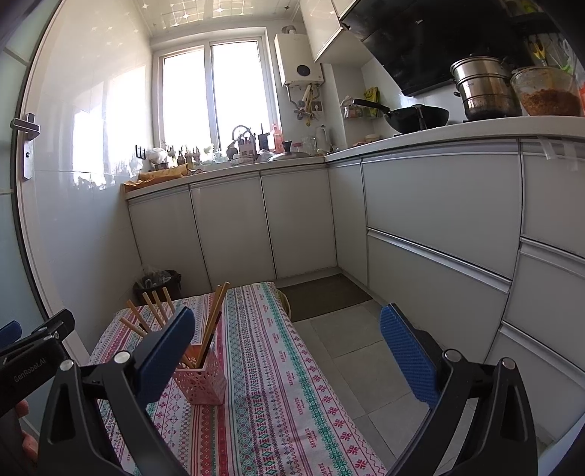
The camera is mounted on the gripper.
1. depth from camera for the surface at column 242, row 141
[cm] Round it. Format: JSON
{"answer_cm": 171}
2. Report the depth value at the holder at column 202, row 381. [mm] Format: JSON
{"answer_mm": 311}
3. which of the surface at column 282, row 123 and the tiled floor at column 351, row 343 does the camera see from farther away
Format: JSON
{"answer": "surface at column 282, row 123"}
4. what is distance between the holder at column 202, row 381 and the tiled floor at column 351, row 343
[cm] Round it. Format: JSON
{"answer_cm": 73}
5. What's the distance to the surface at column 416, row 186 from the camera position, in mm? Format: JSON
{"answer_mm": 679}
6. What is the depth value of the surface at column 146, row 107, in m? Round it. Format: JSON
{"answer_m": 1.42}
